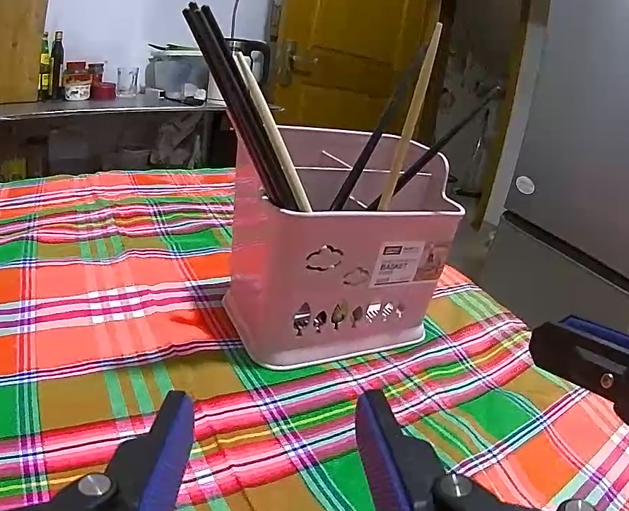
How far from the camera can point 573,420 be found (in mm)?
266

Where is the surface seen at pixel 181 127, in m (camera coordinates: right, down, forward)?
(-0.516, -0.514, 1.619)

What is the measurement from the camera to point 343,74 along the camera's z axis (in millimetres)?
1726

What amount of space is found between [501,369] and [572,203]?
86.8 cm

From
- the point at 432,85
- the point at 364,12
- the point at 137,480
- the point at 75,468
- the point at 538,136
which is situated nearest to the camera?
the point at 137,480

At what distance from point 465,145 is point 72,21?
330.9 cm

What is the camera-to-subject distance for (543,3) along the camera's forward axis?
7.466ft

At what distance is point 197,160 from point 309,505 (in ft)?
5.546

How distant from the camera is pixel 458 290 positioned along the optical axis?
414 mm

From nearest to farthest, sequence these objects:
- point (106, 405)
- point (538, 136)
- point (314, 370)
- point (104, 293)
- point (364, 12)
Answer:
point (106, 405) < point (314, 370) < point (104, 293) < point (538, 136) < point (364, 12)

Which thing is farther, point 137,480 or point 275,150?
point 275,150

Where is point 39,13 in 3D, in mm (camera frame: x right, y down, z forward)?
(-948, -903, 1156)

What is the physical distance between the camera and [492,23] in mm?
2970

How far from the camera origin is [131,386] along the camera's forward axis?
23.6cm

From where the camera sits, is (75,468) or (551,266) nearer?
(75,468)

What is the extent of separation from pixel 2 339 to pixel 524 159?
1197 mm

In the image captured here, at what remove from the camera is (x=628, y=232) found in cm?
86.2

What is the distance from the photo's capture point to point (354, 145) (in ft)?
1.100

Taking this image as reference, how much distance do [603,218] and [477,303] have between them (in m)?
0.783

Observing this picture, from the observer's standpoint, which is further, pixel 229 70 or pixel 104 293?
pixel 104 293

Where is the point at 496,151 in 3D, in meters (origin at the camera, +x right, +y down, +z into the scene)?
(1.330, -0.765, 2.918)

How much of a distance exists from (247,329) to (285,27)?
149.8 centimetres

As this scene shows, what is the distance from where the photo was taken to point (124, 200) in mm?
477
